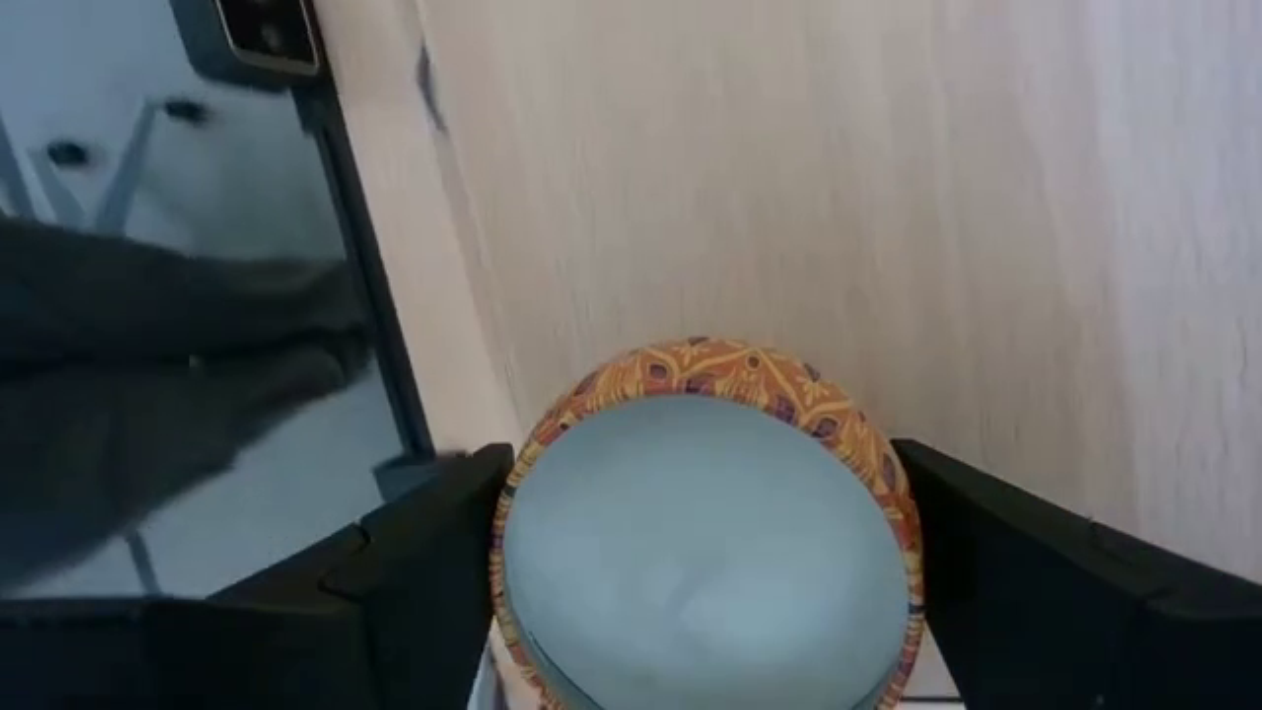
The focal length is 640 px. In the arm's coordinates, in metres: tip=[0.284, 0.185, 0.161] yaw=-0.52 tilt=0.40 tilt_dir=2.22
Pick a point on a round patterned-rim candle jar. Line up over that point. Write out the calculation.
Round patterned-rim candle jar: pixel (706, 584)
Spot straight below the gripper: (695, 466)
Offset right in the image: about 0.007 m
Offset up in the image: about -0.011 m
Image right, in the arm's axes = (cos(yaw), sin(yaw)) = (cos(-0.52), sin(-0.52)) = (0.868, -0.497)
Image up, in the arm's axes = (-sin(yaw), cos(yaw)) = (0.497, 0.868)
Move = offset right * image right + offset up * image up = 0.007 * (0.868, -0.497) + (-0.011) * (0.497, 0.868) = (0.001, -0.013) m
New position = tip + move = (0.284, 0.185) + (0.001, -0.013) = (0.285, 0.172) m
Distance to move = sqrt(0.001^2 + (-0.013)^2) = 0.013 m
Lined up to begin with (within 0.02 m)? 0.013 < 0.02, so yes
